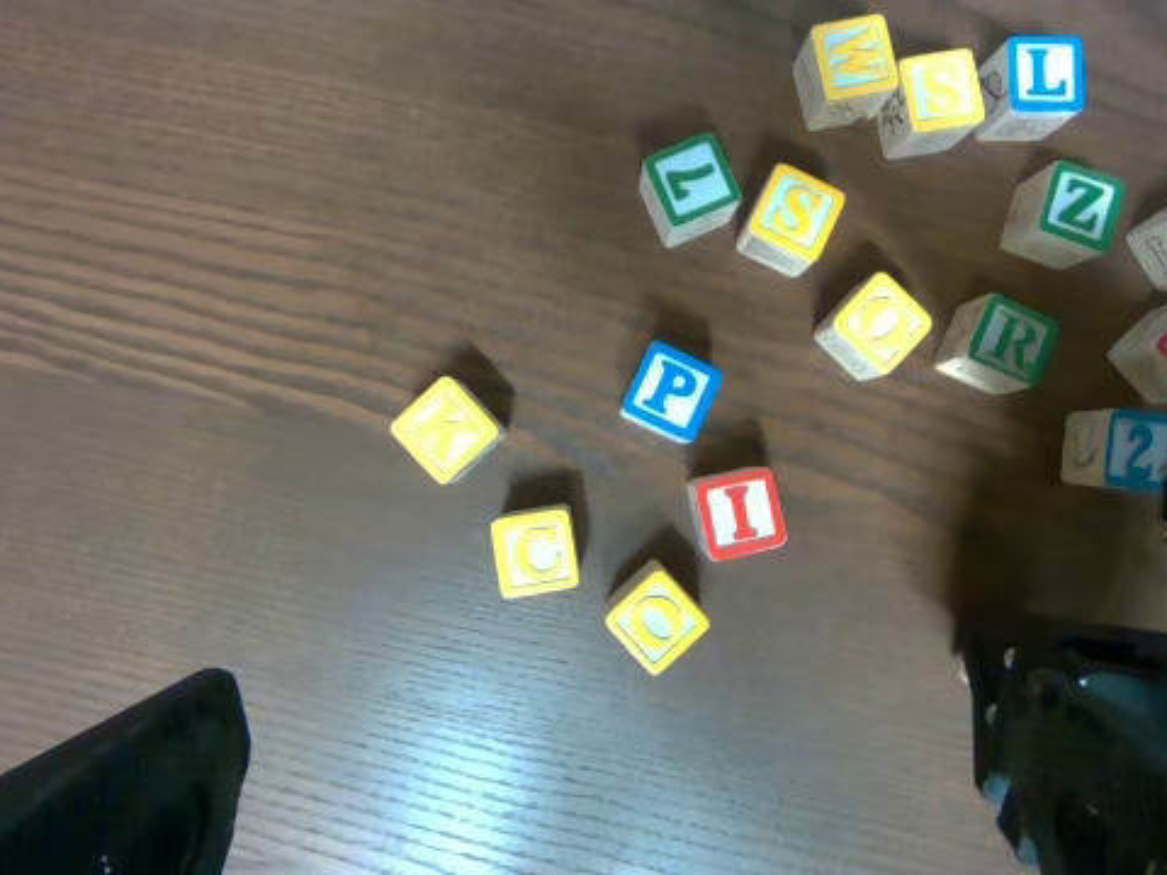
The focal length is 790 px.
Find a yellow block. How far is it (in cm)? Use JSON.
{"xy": [531, 535], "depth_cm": 29.6}
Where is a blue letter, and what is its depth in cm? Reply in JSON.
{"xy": [677, 380], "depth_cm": 29.9}
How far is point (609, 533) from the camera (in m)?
0.33
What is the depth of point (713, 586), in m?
0.33
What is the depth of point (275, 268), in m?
0.33
